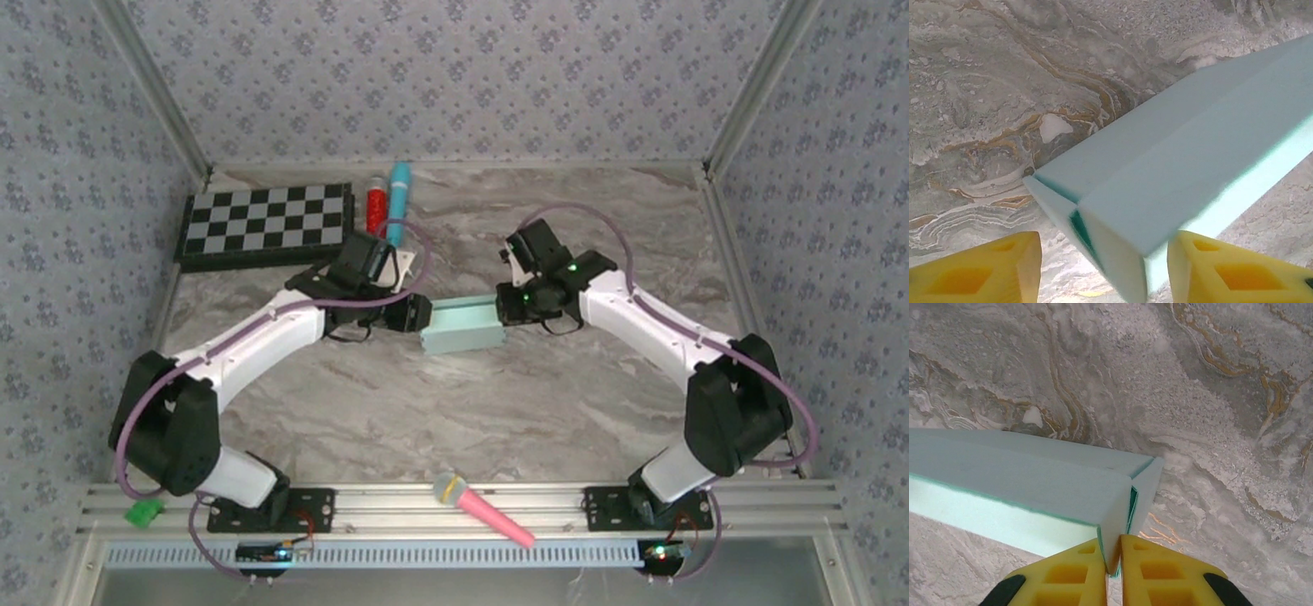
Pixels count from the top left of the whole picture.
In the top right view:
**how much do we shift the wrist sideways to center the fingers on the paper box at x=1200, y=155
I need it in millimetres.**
Right by 36 mm

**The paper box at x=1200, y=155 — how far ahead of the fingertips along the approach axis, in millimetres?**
33 mm

